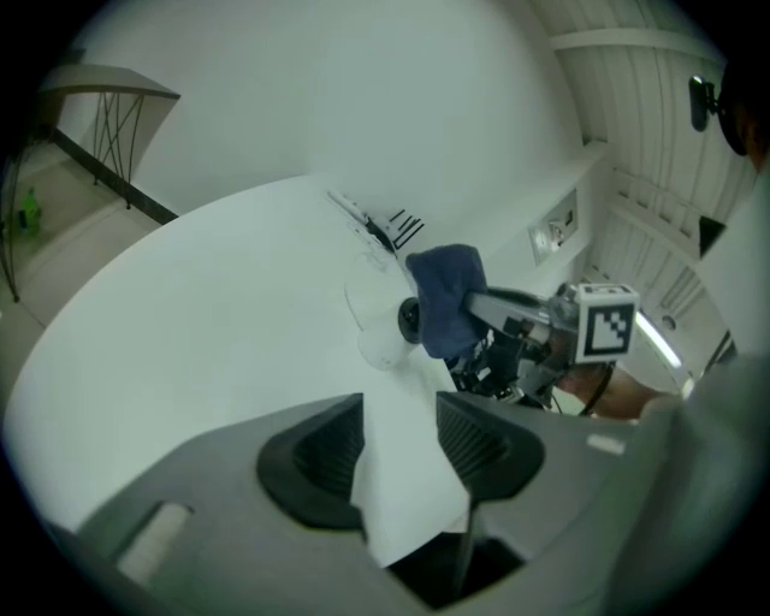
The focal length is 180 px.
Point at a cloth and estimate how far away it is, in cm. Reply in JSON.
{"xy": [449, 295], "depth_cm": 21.8}
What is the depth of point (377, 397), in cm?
22.3
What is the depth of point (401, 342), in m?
0.239
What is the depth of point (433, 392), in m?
0.330
